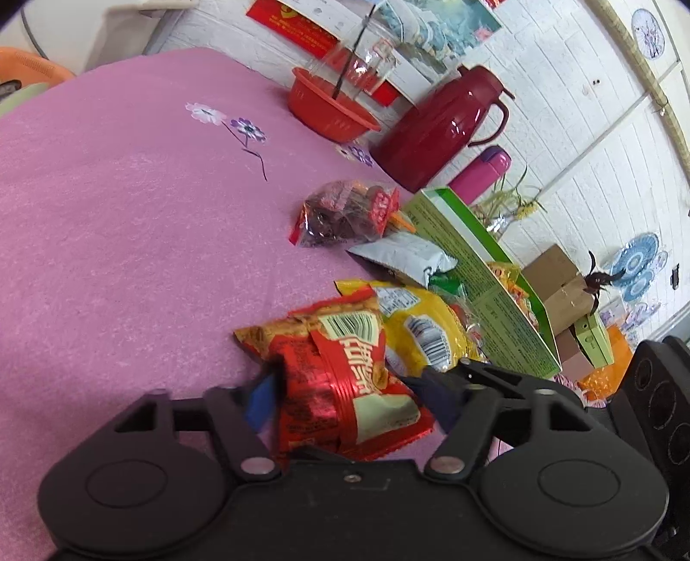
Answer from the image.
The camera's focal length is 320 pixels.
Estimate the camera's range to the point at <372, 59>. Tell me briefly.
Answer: Depth: 42.5 centimetres.
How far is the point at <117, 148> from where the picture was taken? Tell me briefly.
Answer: The camera is 16.9 centimetres from the point at <117, 148>.
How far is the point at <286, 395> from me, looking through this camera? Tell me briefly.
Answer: Maybe 12.2 centimetres.
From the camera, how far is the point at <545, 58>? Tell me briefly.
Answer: Close to 48.3 centimetres.
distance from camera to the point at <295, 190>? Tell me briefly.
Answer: Depth: 29.8 centimetres.
